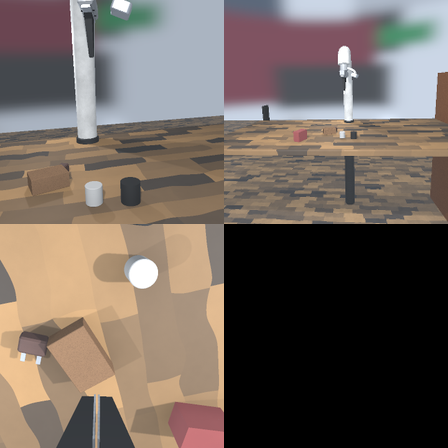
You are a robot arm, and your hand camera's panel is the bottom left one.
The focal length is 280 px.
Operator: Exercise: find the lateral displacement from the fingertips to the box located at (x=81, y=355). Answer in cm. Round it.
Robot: 2 cm left
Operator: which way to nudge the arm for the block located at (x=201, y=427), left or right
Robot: right
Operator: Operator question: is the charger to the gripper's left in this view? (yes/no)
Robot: yes
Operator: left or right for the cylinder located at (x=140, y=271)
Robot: right
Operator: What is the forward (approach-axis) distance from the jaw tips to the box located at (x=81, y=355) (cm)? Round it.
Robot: 25 cm
